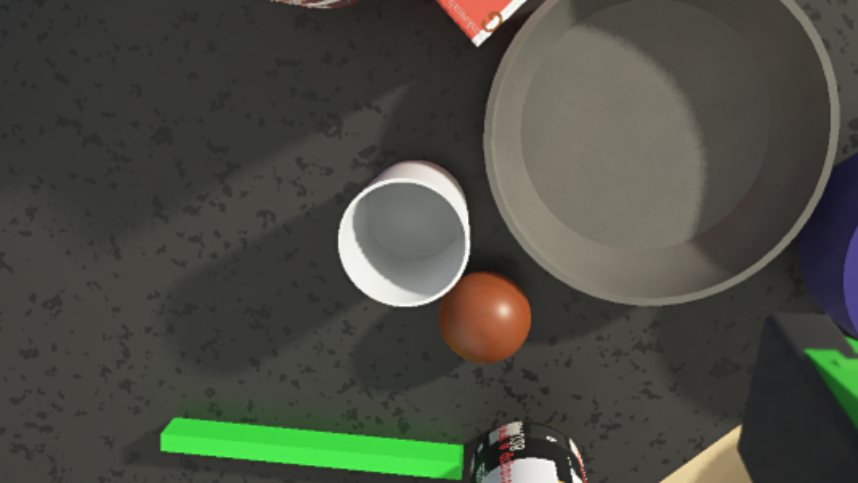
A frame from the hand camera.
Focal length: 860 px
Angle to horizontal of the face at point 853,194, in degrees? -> 90
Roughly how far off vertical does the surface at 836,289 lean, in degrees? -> 0
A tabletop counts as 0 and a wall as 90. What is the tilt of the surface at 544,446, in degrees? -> 90
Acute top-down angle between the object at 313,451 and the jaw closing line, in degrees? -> 3
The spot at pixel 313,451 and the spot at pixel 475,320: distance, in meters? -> 0.105
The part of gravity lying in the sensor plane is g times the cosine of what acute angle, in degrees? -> 76
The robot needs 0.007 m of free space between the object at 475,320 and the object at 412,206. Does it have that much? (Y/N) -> Y.
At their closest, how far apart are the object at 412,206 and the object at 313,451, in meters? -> 0.088
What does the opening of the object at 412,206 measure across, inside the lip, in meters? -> 0.046
